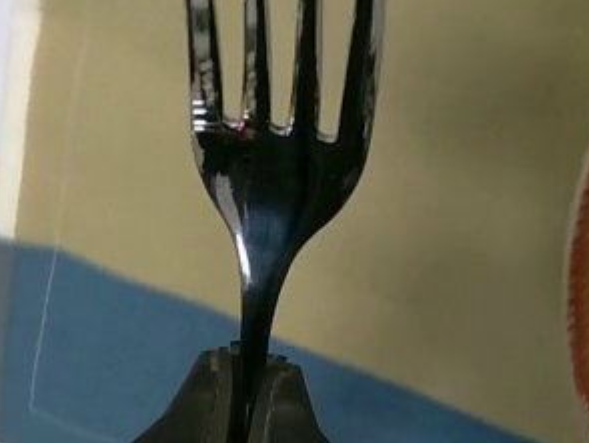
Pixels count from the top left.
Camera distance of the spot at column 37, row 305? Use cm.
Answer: 24.2
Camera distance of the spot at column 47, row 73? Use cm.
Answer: 21.3
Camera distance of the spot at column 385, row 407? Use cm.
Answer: 22.0
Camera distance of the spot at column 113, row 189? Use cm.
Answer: 22.0
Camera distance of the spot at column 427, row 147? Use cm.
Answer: 19.1
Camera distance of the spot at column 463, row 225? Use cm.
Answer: 19.5
